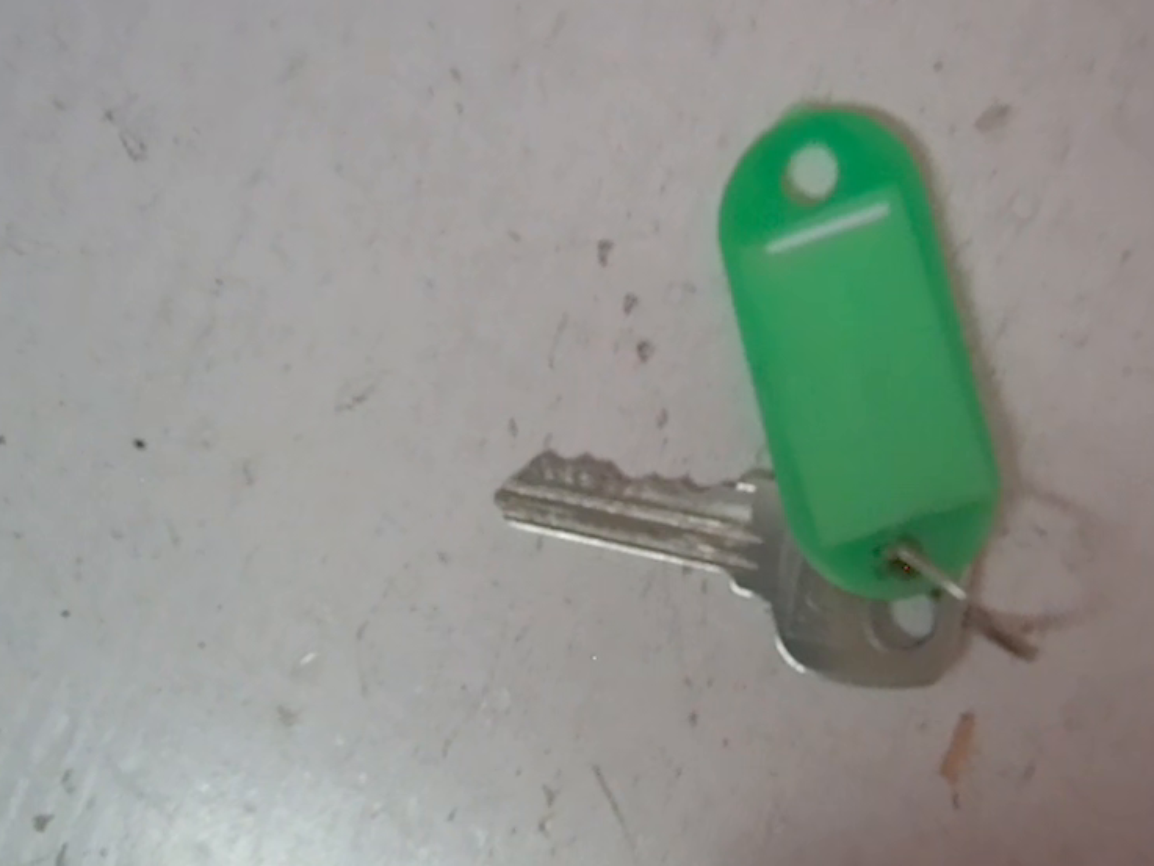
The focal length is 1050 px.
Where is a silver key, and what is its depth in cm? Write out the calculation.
Position in the image: (714, 528)
Edges: (550, 453), (954, 656)
Span in pixels = sqrt((954 - 550)^2 + (656 - 453)^2) = 452 px
Actual span: about 5.1 cm
Depth = focal length * actual span / span in pixels = 1050 * 5.1 / 452 = 11.8 cm
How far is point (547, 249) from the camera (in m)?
0.124
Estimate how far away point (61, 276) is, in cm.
13.7
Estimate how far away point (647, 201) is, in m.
0.122
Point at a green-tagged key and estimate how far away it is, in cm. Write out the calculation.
Position in the image: (829, 234)
Edges: (796, 111), (916, 593)
Span in pixels = sqrt((916 - 796)^2 + (593 - 111)^2) = 497 px
Actual span: about 5.1 cm
Depth = focal length * actual span / span in pixels = 1050 * 5.1 / 497 = 10.8 cm
